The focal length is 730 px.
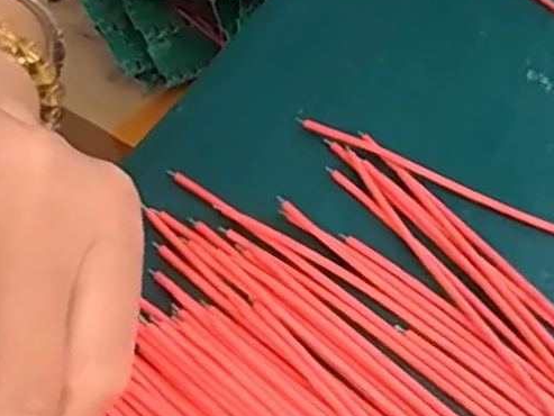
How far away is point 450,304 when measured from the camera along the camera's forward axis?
189 mm

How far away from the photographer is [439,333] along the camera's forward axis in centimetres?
18.6

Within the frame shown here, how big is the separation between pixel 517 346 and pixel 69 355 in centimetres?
10.8

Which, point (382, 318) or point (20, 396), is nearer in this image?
point (20, 396)

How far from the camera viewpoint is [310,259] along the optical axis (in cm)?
20.1

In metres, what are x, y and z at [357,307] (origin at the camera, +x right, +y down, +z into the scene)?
(0.021, 0.026, 0.193)

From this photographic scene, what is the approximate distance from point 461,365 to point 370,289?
0.030 metres

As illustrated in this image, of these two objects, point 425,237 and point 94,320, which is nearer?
point 94,320

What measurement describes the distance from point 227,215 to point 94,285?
7.9 centimetres

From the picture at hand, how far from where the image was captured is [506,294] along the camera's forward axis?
0.617 ft

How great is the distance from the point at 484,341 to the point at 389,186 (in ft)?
0.170

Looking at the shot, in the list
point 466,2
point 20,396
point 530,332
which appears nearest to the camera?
point 20,396

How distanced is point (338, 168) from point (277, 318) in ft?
0.162

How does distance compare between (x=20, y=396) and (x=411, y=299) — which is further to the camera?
(x=411, y=299)

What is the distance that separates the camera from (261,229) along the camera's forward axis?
206 millimetres

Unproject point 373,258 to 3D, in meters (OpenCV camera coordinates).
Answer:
(0.026, 0.013, 0.199)

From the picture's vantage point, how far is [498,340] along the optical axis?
0.183 metres

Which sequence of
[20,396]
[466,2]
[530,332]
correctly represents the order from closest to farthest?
[20,396], [530,332], [466,2]

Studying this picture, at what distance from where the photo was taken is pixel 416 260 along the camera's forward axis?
197 millimetres

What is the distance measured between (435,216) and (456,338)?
3.6 cm

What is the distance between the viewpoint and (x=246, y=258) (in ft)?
0.667

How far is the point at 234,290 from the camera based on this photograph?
198mm

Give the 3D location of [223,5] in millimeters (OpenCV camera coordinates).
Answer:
(-41, -157, 567)
